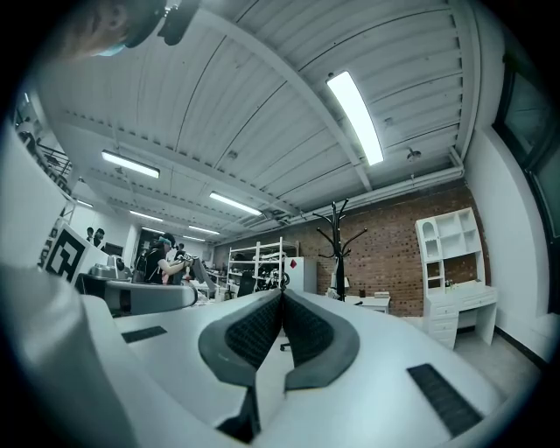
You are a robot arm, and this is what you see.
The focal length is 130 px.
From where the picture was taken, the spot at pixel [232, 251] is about 504 cm away.
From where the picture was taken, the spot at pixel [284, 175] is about 235 cm away.
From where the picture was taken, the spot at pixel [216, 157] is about 194 cm away.
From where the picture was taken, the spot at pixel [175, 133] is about 138 cm away.
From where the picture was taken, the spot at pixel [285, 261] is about 290 cm away.
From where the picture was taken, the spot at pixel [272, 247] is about 351 cm away.
